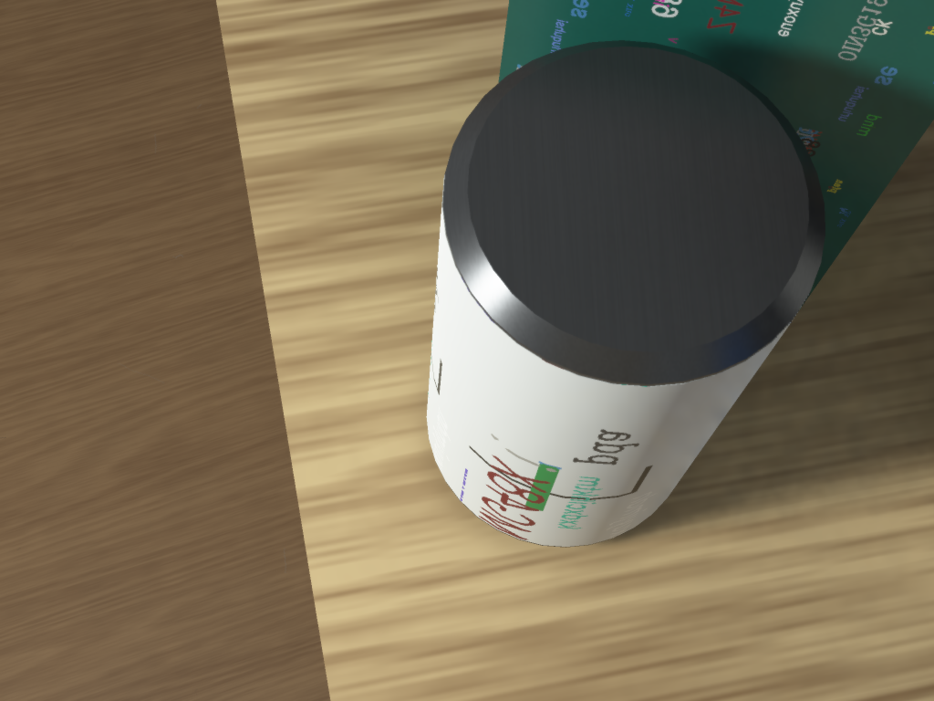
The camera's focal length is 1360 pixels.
Input: Tell me the distance from the camera to the point at <535, 535>. [centimetres]
Output: 31.9
Input: Tell me the distance from the camera to the point at <134, 192>. [centimetres]
Output: 111.3
Input: Tell me the distance from the camera to the can at <609, 282>. [centimetres]
Output: 22.2
Input: Tell me the distance from the camera to the point at <496, 57>. [centimetres]
Output: 38.1
Input: Tell me the distance from the camera to the point at <600, 148>. [centimetres]
Output: 23.2
Input: Tell me the distance from the camera to the point at <126, 545>. [centimetres]
Output: 100.6
Input: The point at <596, 371> — depth, in centimetres?
Output: 22.0
